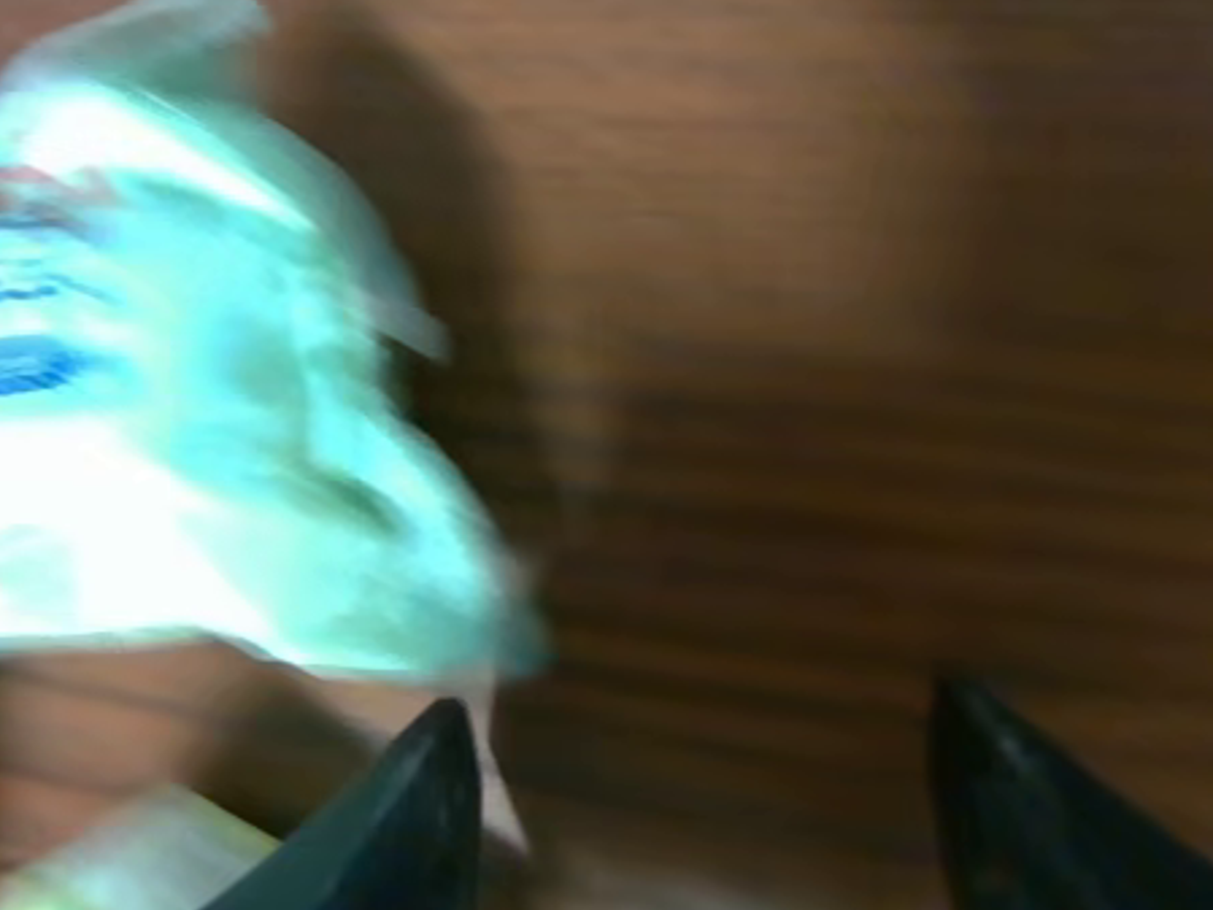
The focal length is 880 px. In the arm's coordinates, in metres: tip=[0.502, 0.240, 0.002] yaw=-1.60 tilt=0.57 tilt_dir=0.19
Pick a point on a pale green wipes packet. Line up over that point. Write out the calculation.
Pale green wipes packet: at (122, 476)
Spot straight below the gripper: (689, 750)
Gap right in the picture ≈ -0.044 m
Gap up in the picture ≈ 0.029 m
Picture right, in the arm's axes = (cos(yaw), sin(yaw)) = (cos(-1.60), sin(-1.60)) = (-0.029, -1.000)
Picture up, in the arm's axes = (-sin(yaw), cos(yaw)) = (1.000, -0.029)
Move = gap right × picture right + gap up × picture up = -0.044 × (-0.029, -1.000) + 0.029 × (1.000, -0.029) = (0.030, 0.043) m
Target = tip + move = (0.502, 0.240) + (0.030, 0.043) = (0.532, 0.283) m
Length of the move = √(0.030² + 0.043²) = 0.052 m
Lined up to begin with (within 0.02 m)? 0.052 ≥ 0.02, so no
